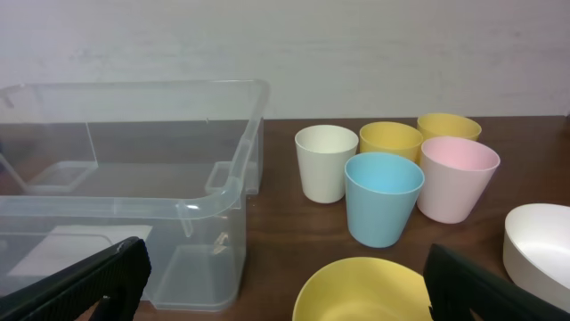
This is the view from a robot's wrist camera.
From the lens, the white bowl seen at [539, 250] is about 29.5 cm away.
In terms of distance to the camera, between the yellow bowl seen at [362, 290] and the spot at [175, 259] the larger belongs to the yellow bowl seen at [362, 290].
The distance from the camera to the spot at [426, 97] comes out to 57.9 cm.
